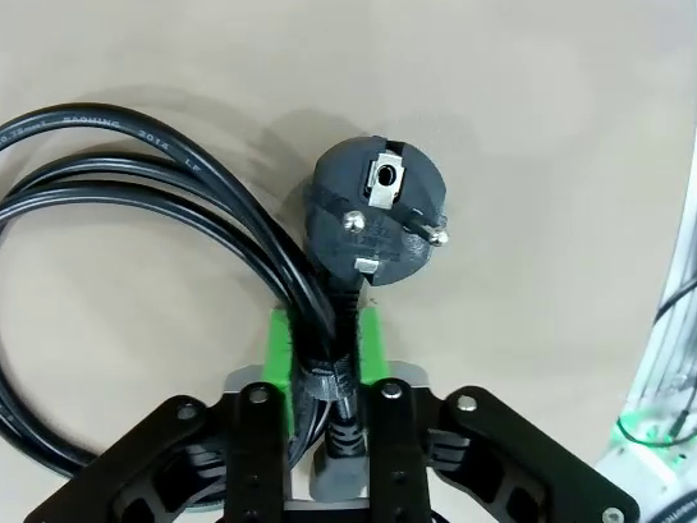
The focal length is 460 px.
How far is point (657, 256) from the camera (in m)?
0.172
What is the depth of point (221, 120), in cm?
13.1
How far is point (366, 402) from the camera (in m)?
0.104
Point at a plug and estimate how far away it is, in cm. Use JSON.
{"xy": [375, 212], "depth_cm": 10.9}
